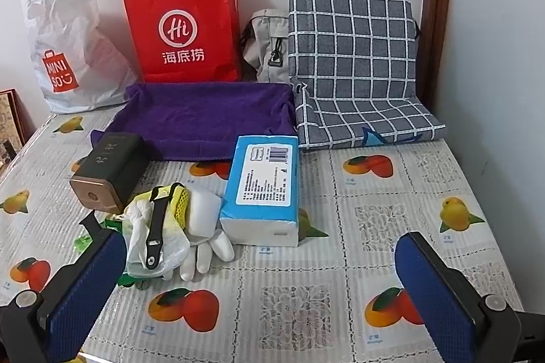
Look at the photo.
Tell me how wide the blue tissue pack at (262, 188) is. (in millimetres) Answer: 91 mm
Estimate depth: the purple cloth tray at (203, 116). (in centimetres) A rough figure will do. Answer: 62 cm
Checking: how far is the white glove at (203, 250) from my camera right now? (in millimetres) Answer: 360 mm
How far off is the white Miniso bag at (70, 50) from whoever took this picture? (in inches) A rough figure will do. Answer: 22 in
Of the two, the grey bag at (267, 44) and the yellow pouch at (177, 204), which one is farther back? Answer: the grey bag
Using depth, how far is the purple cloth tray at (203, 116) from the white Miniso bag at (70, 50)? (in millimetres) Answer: 326 mm
